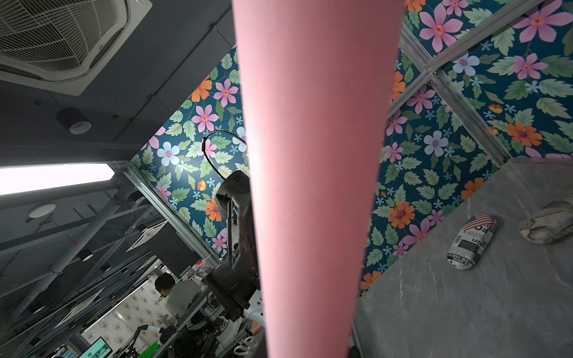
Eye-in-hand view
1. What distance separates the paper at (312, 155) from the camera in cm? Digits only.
5.0
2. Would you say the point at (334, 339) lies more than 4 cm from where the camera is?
Yes.
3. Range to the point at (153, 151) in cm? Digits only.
78.2
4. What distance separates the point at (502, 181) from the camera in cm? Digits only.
63.0
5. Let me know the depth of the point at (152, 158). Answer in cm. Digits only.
78.4
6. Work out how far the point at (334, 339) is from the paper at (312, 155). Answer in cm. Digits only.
5.8
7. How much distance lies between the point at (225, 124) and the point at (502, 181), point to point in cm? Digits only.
94.8
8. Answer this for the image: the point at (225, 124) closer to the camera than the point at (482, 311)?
No.
